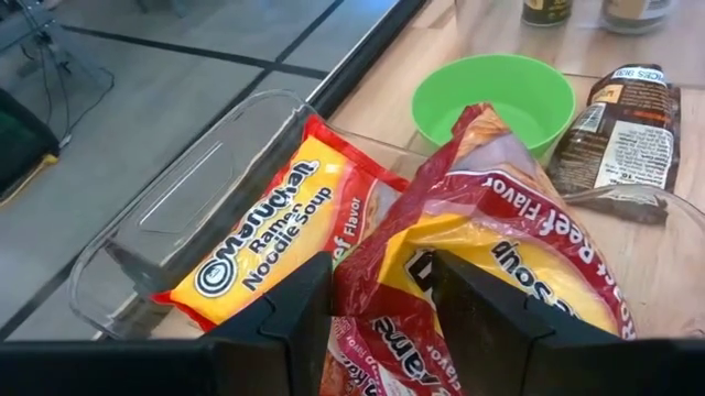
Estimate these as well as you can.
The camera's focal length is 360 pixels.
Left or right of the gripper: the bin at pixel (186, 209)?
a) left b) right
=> a) left
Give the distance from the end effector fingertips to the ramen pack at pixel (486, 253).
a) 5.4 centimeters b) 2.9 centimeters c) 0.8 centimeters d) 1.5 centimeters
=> b) 2.9 centimeters
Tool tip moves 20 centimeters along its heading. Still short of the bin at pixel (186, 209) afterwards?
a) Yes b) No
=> b) No
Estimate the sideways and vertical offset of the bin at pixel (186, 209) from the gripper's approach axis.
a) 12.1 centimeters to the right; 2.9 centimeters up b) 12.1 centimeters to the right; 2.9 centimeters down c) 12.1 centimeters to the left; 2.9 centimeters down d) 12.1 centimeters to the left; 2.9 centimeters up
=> c) 12.1 centimeters to the left; 2.9 centimeters down
